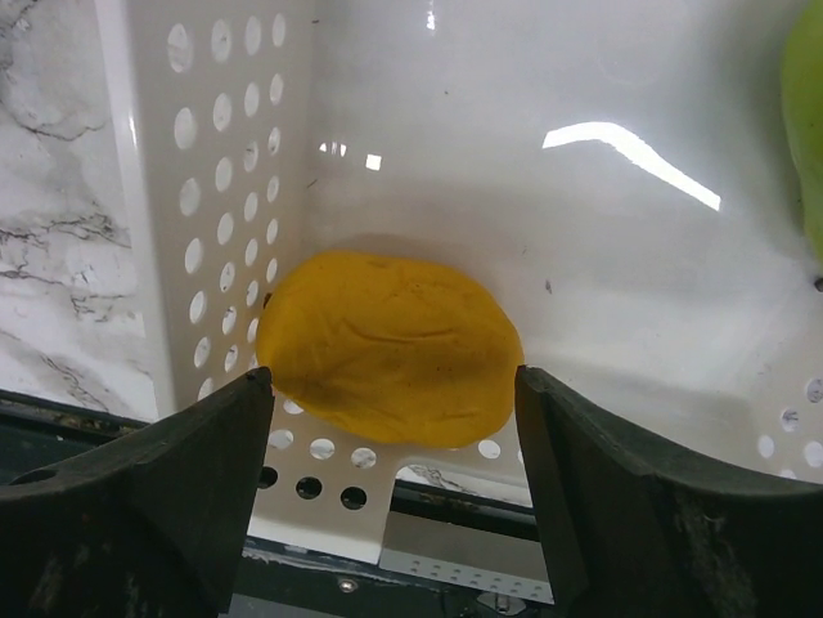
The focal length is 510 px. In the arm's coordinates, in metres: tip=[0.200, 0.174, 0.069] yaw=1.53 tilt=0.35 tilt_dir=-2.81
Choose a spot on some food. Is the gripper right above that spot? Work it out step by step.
Food: at (392, 348)
Spot straight below the gripper: (397, 373)
Error right in the picture ≈ -0.001 m
Error up in the picture ≈ 0.008 m
Picture right, in the arm's axes = (cos(yaw), sin(yaw)) = (cos(1.53), sin(1.53)) = (0.041, 0.999)
Picture up, in the arm's axes = (-sin(yaw), cos(yaw)) = (-0.999, 0.041)
Move = error right × picture right + error up × picture up = -0.001 × (0.041, 0.999) + 0.008 × (-0.999, 0.041) = (-0.008, -0.001) m
Target = tip + move = (0.200, 0.174) + (-0.008, -0.001) = (0.192, 0.173) m
Distance to move = √((-0.008)² + (-0.001)²) = 0.008 m
Lined up (within 0.02 m)? 0.008 < 0.02, so yes
